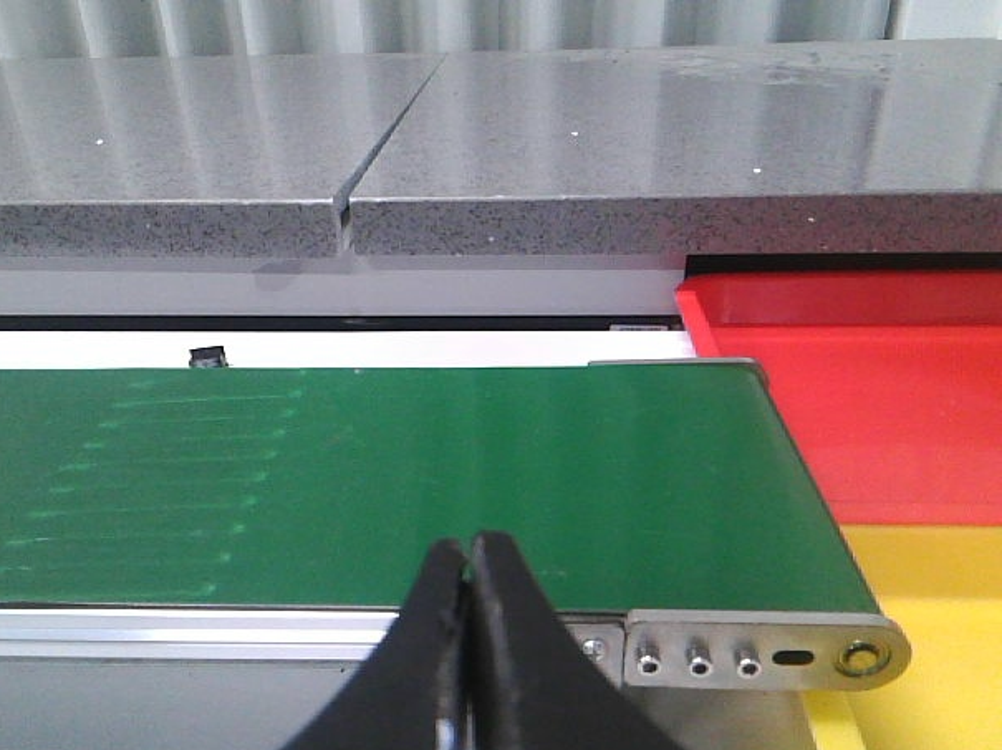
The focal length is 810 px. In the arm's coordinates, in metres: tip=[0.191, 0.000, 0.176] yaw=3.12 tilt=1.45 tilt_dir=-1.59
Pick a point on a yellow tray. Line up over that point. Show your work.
Yellow tray: pixel (934, 663)
Where the gripper would land: below the image
Gap right in the image ≈ 0.155 m
Gap up in the image ≈ 0.132 m
Image right, in the arm's axes = (cos(yaw), sin(yaw)) = (cos(3.12), sin(3.12)) = (-1.000, 0.022)
Image up, in the arm's axes = (-sin(yaw), cos(yaw)) = (-0.022, -1.000)
Move = gap right × image right + gap up × image up = 0.155 × (-1.000, 0.022) + 0.132 × (-0.022, -1.000) = (-0.158, -0.129) m
Goal = tip + move = (0.191, 0.000) + (-0.158, -0.129) = (0.033, -0.129) m
Distance to move = √((-0.158)² + (-0.129)²) = 0.204 m
Lined up already (within 0.02 m)? 0.204 ≥ 0.02, so no
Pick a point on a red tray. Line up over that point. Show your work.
Red tray: pixel (870, 381)
Where the gripper would land: below the image
Gap right in the image ≈ 0.220 m
Gap up in the image ≈ 0.339 m
Image right, in the arm's axes = (cos(yaw), sin(yaw)) = (cos(3.12), sin(3.12)) = (-1.000, 0.022)
Image up, in the arm's axes = (-sin(yaw), cos(yaw)) = (-0.022, -1.000)
Move = gap right × image right + gap up × image up = 0.220 × (-1.000, 0.022) + 0.339 × (-0.022, -1.000) = (-0.227, -0.334) m
Goal = tip + move = (0.191, 0.000) + (-0.227, -0.334) = (-0.036, -0.334) m
Distance to move = √((-0.227)² + (-0.334)²) = 0.404 m
Lined up already (within 0.02 m)? 0.404 ≥ 0.02, so no
